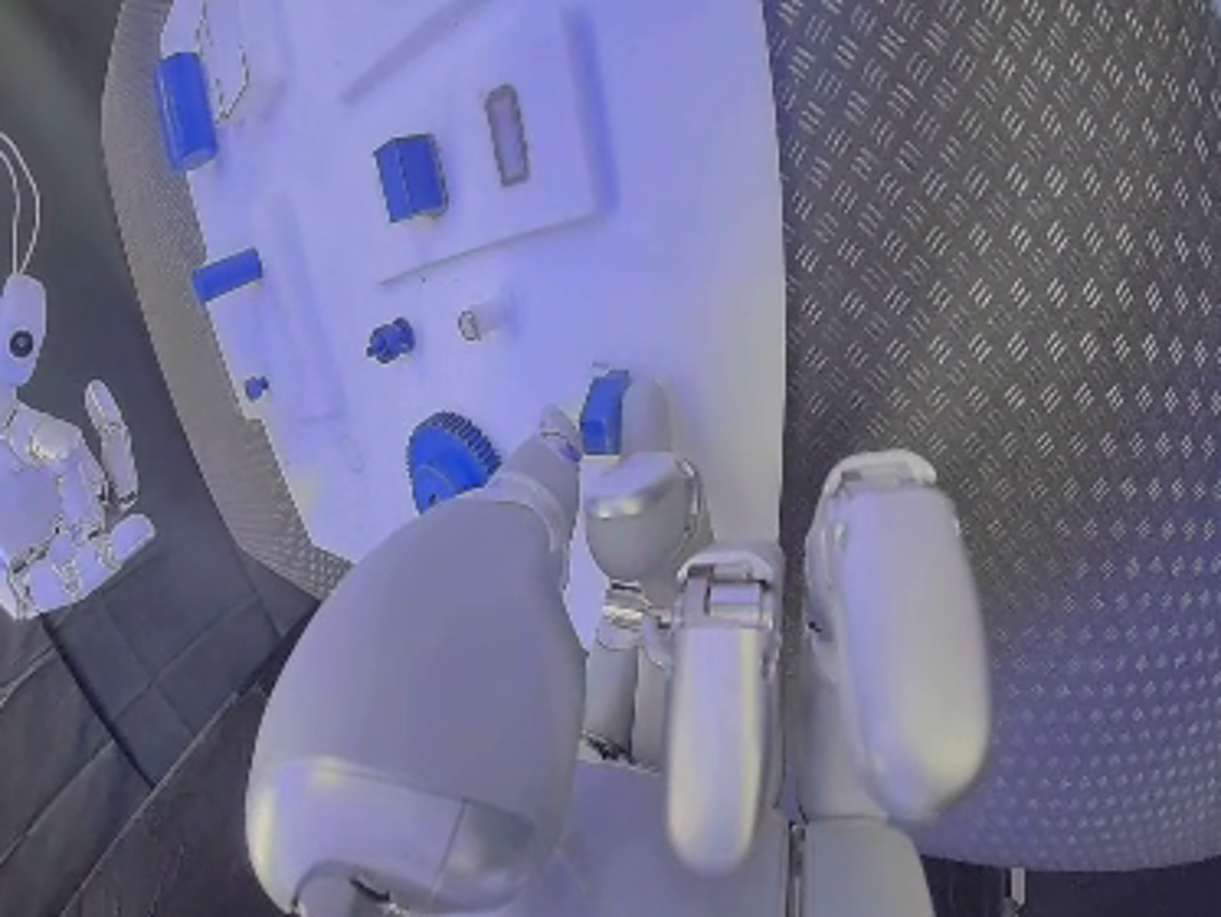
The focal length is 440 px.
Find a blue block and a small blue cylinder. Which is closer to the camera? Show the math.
Blue block: pixel (407, 168), depth ≈ 12.5 cm
Small blue cylinder: pixel (220, 276), depth ≈ 18.7 cm
Depths: 12.5 < 18.7
Closer to the camera: blue block
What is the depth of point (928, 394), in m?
0.098
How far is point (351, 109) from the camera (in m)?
0.145
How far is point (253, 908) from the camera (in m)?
0.527
